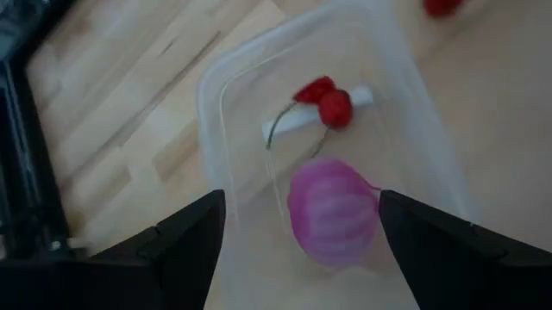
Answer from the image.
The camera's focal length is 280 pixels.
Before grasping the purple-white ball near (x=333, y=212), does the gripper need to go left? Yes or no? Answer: No
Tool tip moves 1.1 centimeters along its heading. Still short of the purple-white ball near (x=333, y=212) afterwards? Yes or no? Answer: Yes
